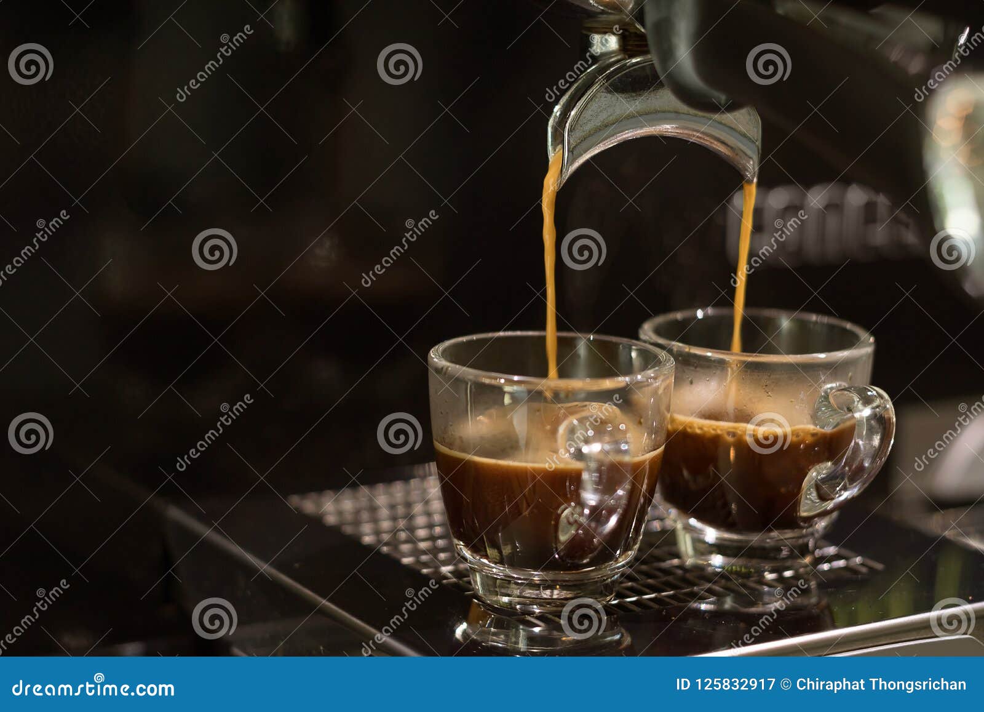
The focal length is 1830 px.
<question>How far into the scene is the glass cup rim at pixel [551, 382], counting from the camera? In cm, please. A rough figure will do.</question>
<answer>I'd say 45 cm.</answer>
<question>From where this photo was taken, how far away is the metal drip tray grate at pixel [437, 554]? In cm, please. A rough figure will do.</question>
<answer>It's about 50 cm away.</answer>
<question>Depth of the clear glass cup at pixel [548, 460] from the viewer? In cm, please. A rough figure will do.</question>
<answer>Maybe 45 cm.</answer>
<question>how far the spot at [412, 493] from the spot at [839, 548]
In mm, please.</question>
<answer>Around 127 mm, point to point.</answer>
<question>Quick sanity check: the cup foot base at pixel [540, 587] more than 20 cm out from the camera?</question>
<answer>yes</answer>
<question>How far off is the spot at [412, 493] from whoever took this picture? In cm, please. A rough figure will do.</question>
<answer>I'd estimate 55 cm.</answer>
